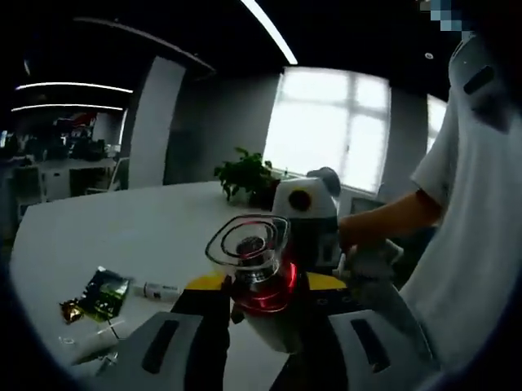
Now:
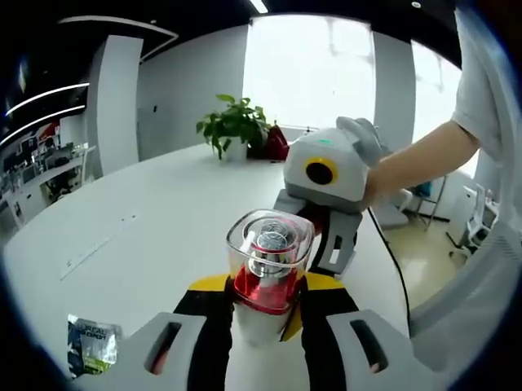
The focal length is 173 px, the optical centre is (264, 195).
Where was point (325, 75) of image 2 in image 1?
[341, 130]
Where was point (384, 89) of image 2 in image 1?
[396, 145]
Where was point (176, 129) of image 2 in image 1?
[202, 160]
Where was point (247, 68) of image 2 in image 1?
[273, 116]
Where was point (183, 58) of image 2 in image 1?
[219, 94]
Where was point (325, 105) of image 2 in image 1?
[338, 160]
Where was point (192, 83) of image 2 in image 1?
[223, 120]
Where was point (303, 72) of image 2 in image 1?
[321, 125]
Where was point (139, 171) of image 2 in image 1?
[164, 194]
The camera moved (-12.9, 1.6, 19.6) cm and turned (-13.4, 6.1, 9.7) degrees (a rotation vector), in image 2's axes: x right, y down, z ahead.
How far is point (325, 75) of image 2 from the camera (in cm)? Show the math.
In image 1: (341, 130)
Lens distortion: too large to triangulate
Depth by eye ≈ 172.4 cm
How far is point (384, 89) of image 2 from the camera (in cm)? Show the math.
In image 1: (396, 145)
Lens distortion: too large to triangulate
Depth by eye ≈ 150.5 cm
